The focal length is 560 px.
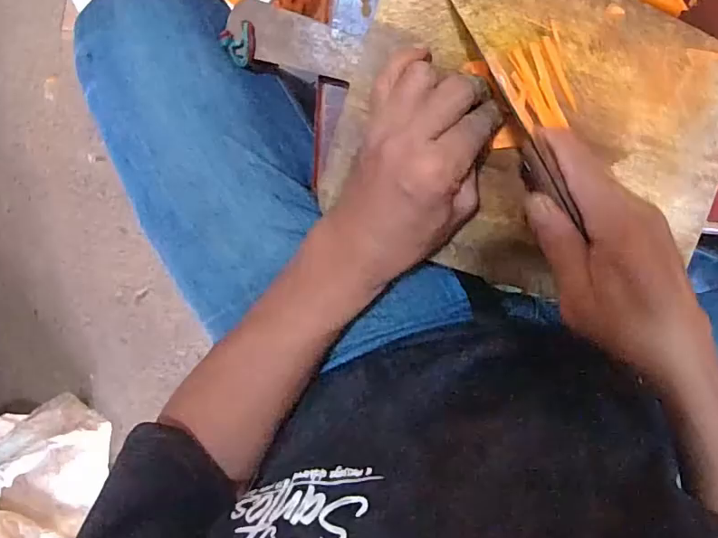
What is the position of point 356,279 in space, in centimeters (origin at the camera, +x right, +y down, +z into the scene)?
(-0.2, 0.7, 35.4)

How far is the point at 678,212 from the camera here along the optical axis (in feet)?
1.233

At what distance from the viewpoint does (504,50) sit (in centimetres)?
34.8

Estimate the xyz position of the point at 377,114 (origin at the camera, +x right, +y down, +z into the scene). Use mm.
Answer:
(11, -94, 331)

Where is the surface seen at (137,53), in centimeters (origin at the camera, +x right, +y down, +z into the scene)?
(-15.5, -14.0, 33.5)

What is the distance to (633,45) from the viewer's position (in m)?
0.340

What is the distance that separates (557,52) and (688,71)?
0.107m

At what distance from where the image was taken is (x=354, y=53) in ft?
1.176

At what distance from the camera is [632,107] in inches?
14.03

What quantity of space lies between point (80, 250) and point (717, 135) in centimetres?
98.3

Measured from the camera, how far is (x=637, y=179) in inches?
14.70

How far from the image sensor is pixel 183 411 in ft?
1.188

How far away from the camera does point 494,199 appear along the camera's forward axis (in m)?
0.387

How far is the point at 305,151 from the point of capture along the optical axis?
0.422 m

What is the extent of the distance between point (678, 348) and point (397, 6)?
0.932 ft

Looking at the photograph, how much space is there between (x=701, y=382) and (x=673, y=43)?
9.65 inches
